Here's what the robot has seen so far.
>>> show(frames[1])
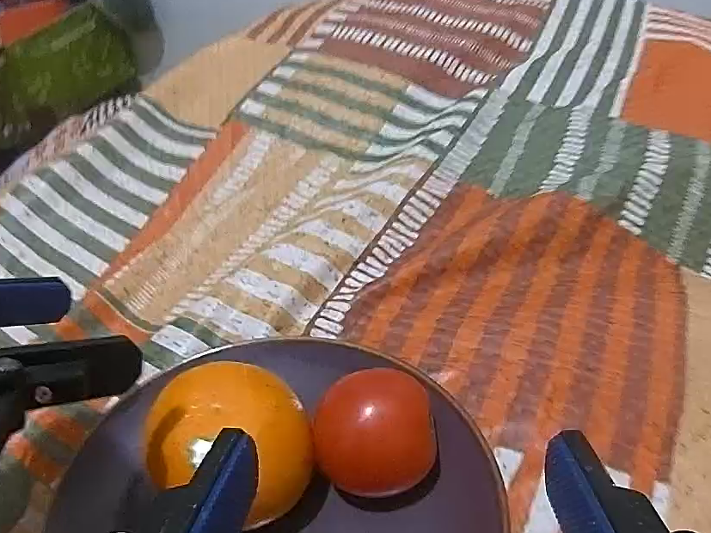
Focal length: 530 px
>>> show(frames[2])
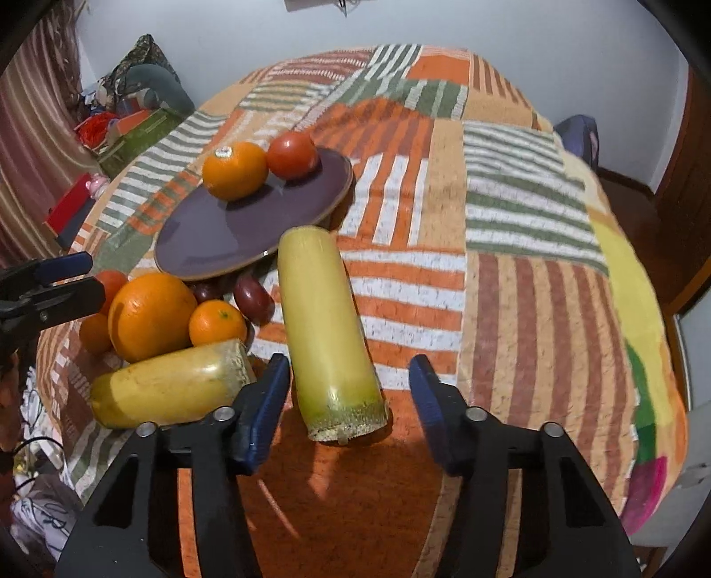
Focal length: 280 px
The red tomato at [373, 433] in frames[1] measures 45 mm across.
